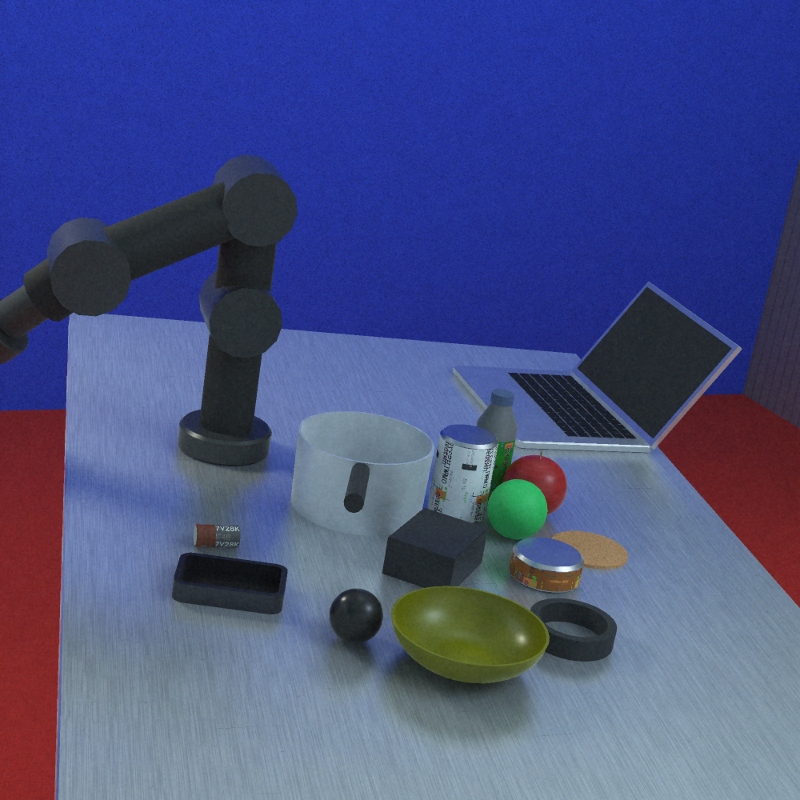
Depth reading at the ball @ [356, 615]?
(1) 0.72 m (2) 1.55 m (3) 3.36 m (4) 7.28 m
(2)

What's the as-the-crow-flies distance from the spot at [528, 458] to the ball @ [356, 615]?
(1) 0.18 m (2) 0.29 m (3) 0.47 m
(3)

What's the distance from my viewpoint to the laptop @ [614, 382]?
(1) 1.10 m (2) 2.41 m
(2)

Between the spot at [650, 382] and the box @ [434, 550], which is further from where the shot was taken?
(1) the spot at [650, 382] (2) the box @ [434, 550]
(1)

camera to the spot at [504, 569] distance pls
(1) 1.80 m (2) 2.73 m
(1)

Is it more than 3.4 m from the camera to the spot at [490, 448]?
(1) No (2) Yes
(1)

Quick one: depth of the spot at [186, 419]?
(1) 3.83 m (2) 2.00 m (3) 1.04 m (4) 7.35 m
(2)

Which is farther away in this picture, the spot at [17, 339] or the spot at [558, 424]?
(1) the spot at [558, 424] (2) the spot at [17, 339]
(1)

